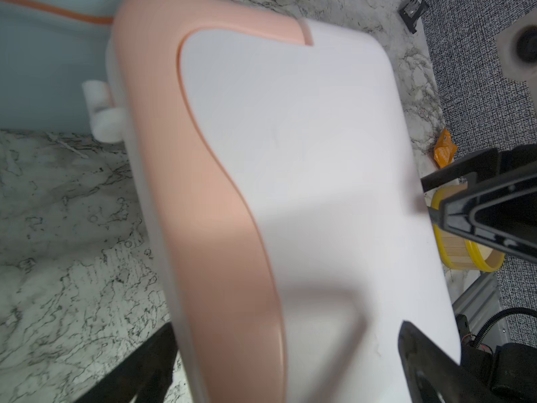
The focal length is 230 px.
Query: Is the gap between the fingertips and the yellow basket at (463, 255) smaller than 24 centimeters? (Y/N)
Result: N
